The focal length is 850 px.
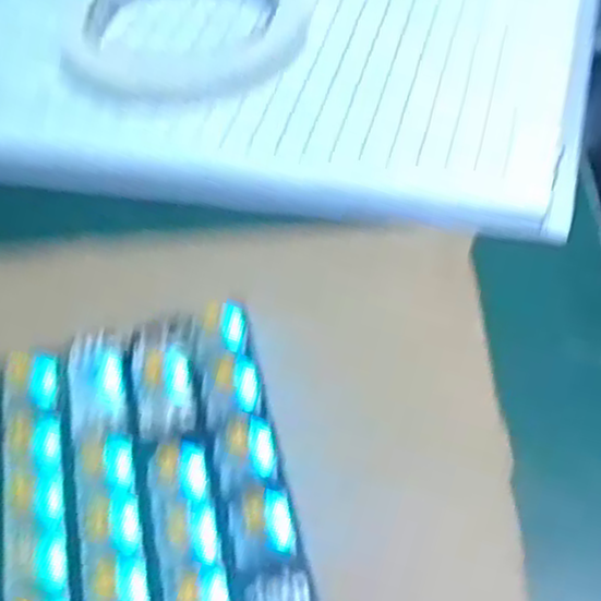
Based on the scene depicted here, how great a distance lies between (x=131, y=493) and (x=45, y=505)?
2.2 cm

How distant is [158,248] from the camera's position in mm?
317

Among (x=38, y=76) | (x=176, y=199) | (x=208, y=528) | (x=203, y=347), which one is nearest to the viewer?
(x=208, y=528)

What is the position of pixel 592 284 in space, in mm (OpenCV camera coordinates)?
(99, -6, 279)

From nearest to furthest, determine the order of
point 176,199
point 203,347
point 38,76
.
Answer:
point 203,347 < point 176,199 < point 38,76

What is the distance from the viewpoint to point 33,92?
37.2 cm

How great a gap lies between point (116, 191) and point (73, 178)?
0.018 m

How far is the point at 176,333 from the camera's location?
26.6 centimetres

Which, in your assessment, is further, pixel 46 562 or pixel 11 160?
pixel 11 160

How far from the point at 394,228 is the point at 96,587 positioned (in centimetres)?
15.8

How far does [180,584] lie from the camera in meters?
0.209

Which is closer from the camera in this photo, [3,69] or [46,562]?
[46,562]

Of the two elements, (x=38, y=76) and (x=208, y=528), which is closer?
(x=208, y=528)

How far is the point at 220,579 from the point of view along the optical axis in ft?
0.684

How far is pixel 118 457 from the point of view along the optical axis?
239mm

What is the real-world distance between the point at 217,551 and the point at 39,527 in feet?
0.157

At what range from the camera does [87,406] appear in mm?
252

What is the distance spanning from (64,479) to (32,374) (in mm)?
39

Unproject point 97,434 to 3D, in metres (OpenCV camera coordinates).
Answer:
(-0.056, 0.038, 0.245)

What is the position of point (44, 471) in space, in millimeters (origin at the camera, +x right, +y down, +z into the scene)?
(-69, 47, 237)

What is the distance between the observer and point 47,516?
22.8 centimetres

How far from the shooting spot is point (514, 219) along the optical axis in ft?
0.975

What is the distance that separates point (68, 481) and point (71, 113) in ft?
0.564
